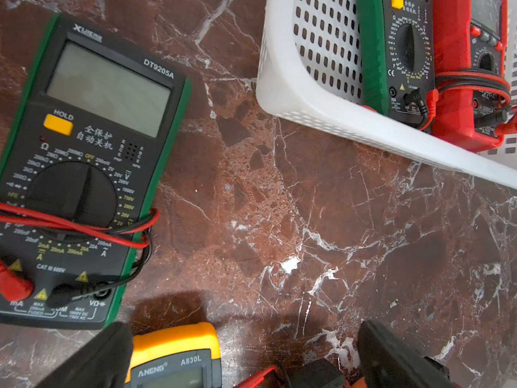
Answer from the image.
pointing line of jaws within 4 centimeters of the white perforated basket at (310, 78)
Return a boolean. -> false
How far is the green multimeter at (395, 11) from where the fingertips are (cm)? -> 29.6
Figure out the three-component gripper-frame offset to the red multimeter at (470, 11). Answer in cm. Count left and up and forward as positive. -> [-22.6, +13.8, +22.8]
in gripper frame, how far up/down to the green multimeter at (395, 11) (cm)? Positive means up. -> +13.6
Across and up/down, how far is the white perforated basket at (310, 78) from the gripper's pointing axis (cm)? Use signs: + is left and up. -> [-3.1, +8.5]
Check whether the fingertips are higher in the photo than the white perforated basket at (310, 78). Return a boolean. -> false
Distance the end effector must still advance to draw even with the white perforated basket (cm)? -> 6.2
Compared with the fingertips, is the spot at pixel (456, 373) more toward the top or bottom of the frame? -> bottom
